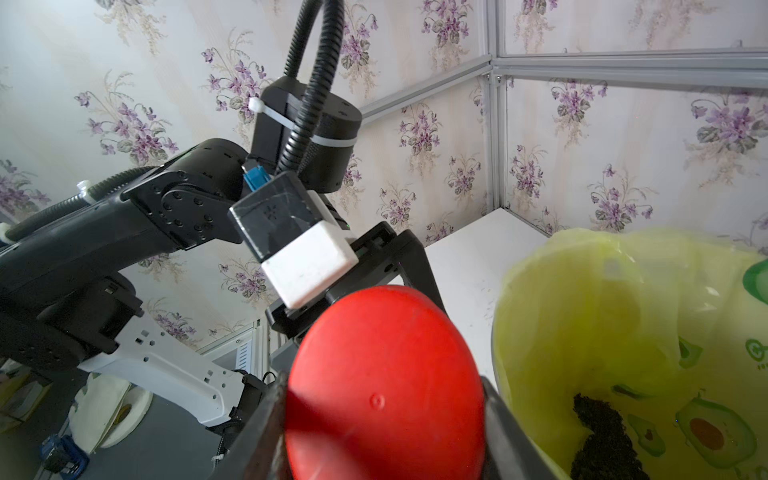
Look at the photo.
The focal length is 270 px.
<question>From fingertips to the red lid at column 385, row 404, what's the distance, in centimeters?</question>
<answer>about 2.0 centimeters</answer>
